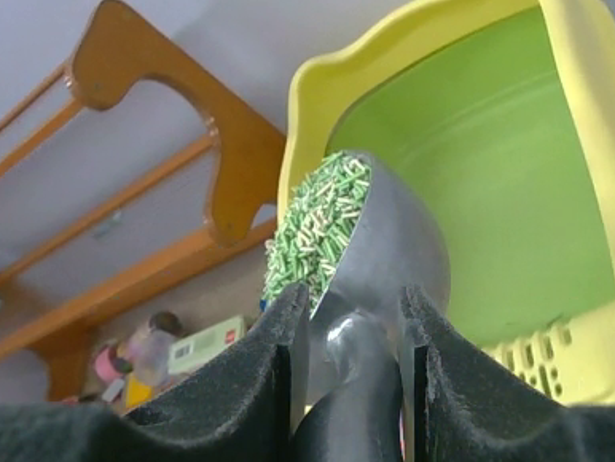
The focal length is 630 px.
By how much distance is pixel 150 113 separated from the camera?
2.051 ft

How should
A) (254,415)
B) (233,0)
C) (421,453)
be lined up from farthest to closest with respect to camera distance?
(233,0) → (421,453) → (254,415)

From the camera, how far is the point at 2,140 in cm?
62.3

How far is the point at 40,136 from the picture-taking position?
0.488 metres

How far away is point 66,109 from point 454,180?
12.97 inches

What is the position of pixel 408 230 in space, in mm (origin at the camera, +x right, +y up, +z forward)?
(28, 0, 169)

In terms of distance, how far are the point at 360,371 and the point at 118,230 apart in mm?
607

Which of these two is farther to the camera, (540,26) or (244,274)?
(244,274)

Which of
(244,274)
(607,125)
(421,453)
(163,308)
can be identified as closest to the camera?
(421,453)

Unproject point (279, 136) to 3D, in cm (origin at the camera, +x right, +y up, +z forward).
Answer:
(-2.5, 9.0, 59.9)

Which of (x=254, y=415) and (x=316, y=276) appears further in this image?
(x=316, y=276)

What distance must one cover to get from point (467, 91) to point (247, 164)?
0.213 m

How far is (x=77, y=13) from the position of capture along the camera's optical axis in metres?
0.560

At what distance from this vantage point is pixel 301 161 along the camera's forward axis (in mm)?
518

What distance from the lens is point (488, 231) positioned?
1.691 feet

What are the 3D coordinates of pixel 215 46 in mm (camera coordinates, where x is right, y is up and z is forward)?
(-84, 172, 592)

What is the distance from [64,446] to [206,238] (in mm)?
482

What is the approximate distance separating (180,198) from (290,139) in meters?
0.166

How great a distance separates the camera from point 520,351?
35.7 centimetres

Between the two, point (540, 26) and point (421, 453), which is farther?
point (540, 26)

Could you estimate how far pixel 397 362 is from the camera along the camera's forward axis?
0.129 metres

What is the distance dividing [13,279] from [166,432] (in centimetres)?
84.4

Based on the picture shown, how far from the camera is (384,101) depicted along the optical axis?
58.9cm
